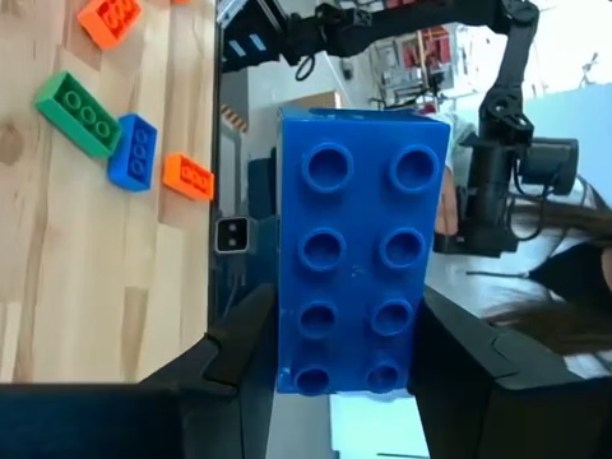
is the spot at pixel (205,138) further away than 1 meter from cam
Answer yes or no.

No

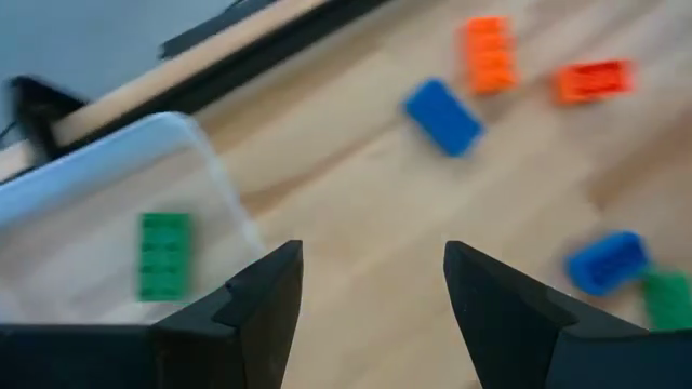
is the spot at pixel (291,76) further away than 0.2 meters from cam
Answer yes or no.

Yes

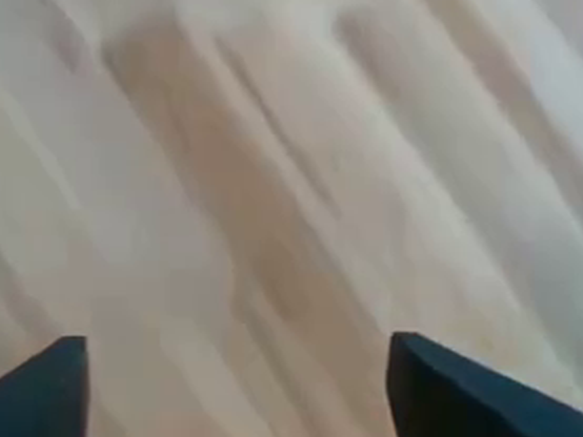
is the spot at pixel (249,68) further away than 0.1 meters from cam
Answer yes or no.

Yes

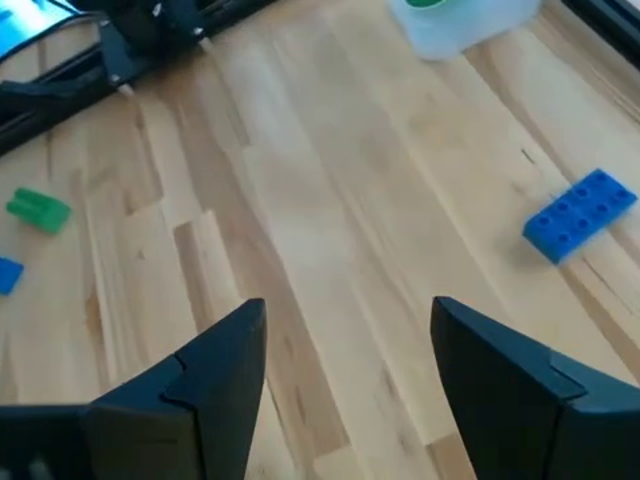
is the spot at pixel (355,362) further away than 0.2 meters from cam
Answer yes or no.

Yes

